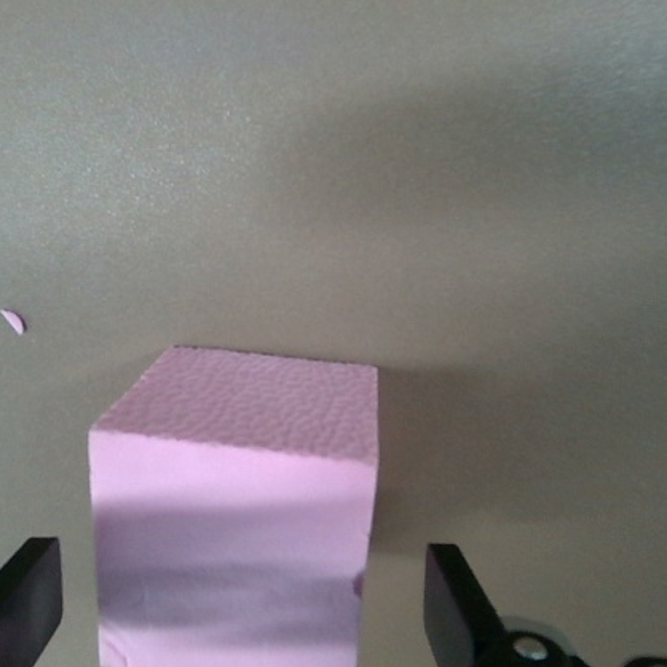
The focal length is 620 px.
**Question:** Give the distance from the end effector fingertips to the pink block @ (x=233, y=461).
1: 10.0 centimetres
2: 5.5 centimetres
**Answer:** 2: 5.5 centimetres

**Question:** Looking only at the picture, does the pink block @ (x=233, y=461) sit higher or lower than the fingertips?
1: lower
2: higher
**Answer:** 2: higher

